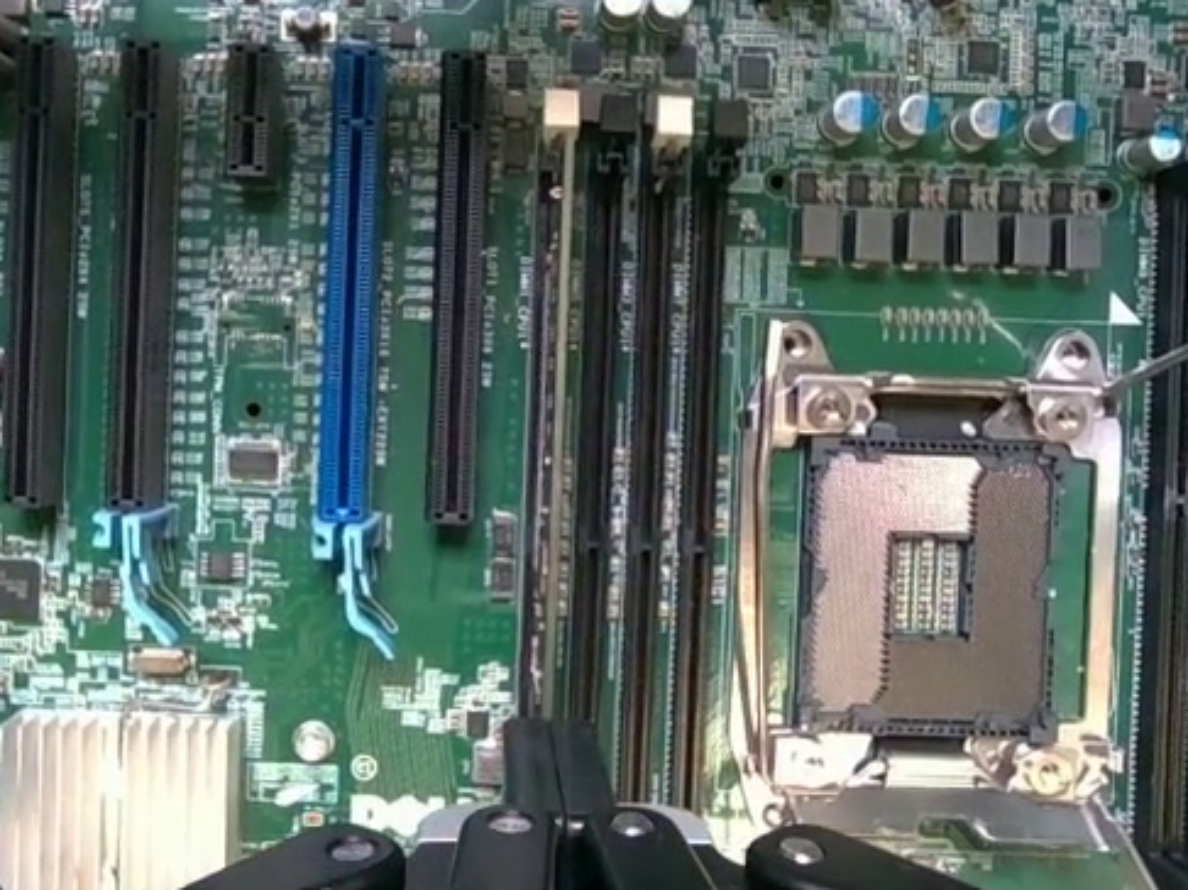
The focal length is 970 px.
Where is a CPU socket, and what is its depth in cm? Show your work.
Location: (917, 585)
Endpoints: (923, 733), (932, 440)
Size in pixels = sqrt((932 - 923)^2 + (733 - 440)^2) = 293 px
Real size ≈ 5.9 cm
Distance = focal length * real size / size in pixels = 970 * 5.9 / 293 = 19.5 cm
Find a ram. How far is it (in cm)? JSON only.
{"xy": [548, 426], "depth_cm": 19.2}
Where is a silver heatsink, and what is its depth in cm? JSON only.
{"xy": [116, 817], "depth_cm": 18.6}
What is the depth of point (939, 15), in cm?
19.3
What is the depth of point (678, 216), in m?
0.190
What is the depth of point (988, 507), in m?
0.191
